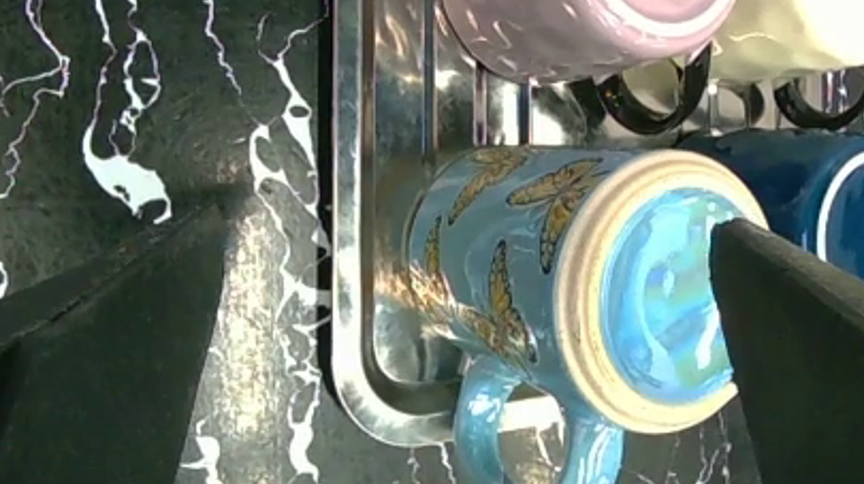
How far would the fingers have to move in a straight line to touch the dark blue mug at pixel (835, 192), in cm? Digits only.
21.6

